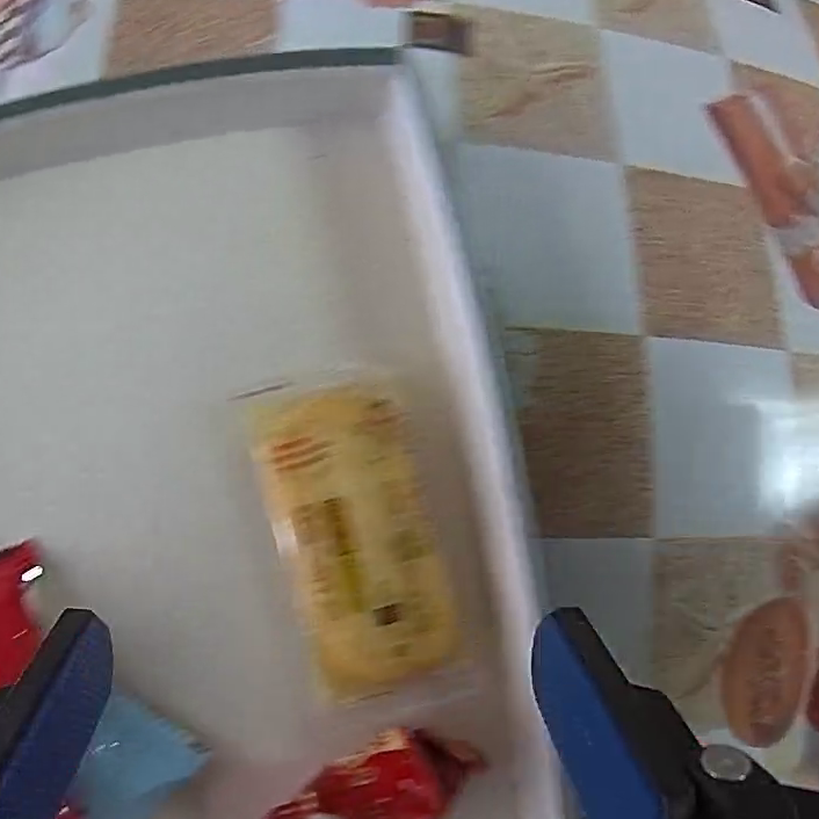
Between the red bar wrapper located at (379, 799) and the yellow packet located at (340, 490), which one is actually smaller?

The red bar wrapper

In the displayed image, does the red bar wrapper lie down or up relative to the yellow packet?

Down

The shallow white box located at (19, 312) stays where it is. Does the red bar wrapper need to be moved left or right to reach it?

Left

